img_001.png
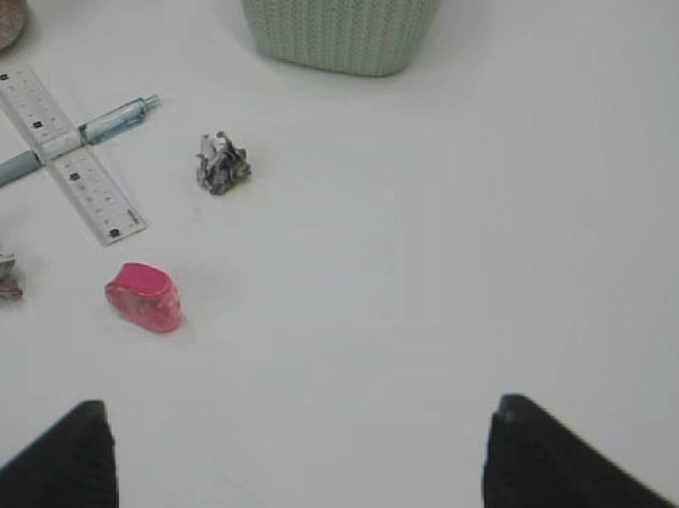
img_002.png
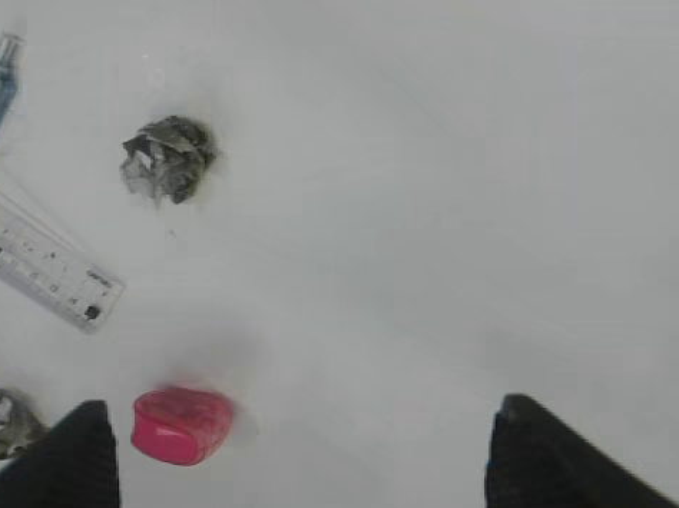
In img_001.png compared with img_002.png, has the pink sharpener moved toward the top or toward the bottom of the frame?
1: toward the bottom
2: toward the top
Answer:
2: toward the top
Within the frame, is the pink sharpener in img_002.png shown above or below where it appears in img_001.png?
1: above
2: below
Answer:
2: below
